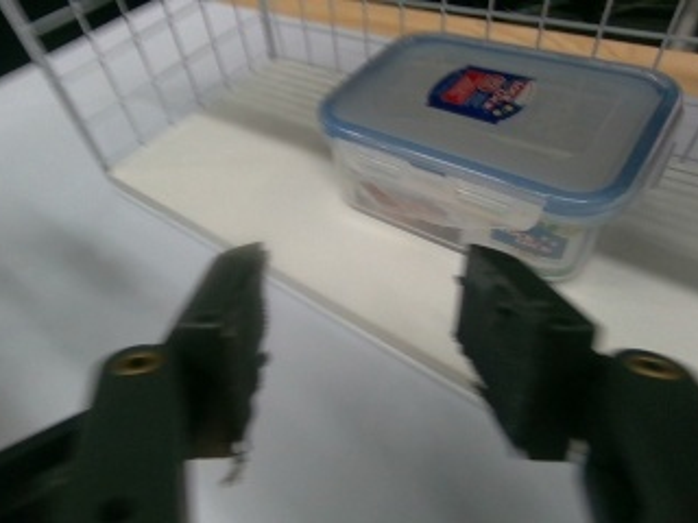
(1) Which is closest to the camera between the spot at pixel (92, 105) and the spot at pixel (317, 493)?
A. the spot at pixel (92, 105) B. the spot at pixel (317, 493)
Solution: B.
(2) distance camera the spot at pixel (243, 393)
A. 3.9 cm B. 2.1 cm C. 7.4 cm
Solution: C.
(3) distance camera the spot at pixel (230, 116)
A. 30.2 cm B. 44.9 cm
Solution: A.
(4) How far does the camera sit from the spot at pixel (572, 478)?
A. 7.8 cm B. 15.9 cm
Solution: B.
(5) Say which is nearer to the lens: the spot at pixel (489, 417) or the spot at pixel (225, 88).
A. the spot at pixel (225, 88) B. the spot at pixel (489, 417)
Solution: B.
